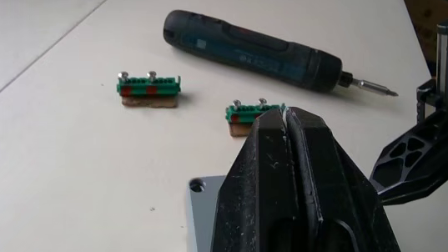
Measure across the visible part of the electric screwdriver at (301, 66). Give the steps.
Real size ≈ 23.8 cm
Endpoints: (163, 24), (396, 95)
Size in the image = √((396 − 163)² + (95 − 24)²) = 244 px
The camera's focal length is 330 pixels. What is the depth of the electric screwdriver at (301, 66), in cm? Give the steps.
Distance = focal length × real size ÷ size in the image = 330 × 23.8 ÷ 244 = 32.2 cm
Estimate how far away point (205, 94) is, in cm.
29.2
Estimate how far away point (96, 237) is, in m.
0.188
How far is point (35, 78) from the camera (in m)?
0.259
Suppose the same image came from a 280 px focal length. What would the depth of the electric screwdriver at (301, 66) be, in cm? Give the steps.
Distance = focal length × real size ÷ size in the image = 280 × 23.8 ÷ 244 = 27.3 cm
